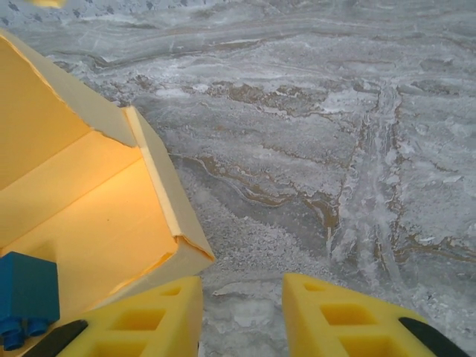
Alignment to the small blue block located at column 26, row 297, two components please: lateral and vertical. 4.7 inches left, 2.2 inches down
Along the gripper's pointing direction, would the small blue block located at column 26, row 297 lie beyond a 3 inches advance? no
